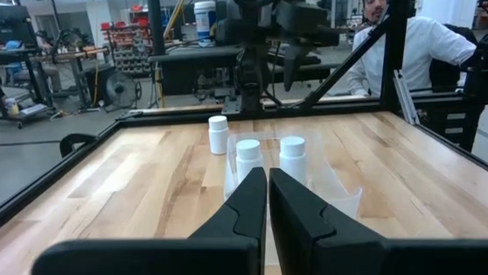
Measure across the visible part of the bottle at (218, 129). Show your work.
Physical size ≈ 7.8 cm
Endpoints: (218, 115), (220, 154)
Apparent size = √((220 - 218)² + (154 - 115)²) = 39 px
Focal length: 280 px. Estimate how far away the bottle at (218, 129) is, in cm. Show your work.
Depth = focal length · physical size / apparent size = 280 · 7.8 / 39 = 56.0 cm
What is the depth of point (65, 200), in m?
0.457
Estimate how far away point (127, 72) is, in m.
3.724
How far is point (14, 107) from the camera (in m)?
3.313
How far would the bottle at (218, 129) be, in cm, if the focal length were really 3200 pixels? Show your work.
Depth = focal length · physical size / apparent size = 3200 · 7.8 / 39 = 640.0 cm
